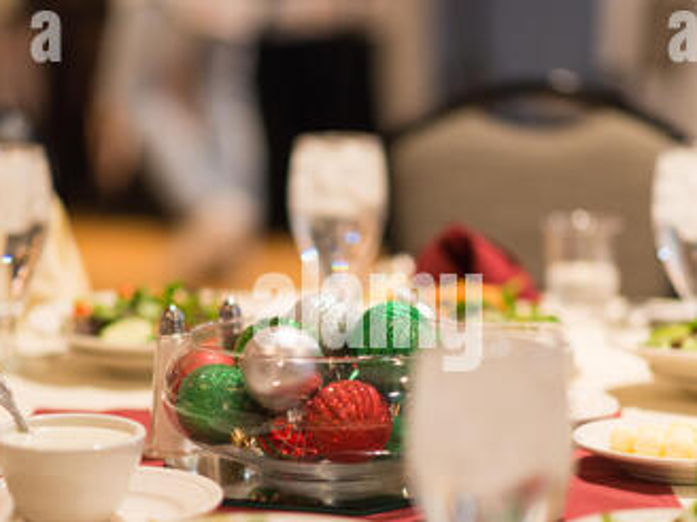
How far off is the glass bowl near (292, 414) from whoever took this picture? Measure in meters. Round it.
1.28 m

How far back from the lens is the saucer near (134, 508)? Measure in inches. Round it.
50 in

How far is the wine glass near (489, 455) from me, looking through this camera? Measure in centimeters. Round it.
100 cm

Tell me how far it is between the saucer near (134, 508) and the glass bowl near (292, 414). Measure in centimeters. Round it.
13 cm

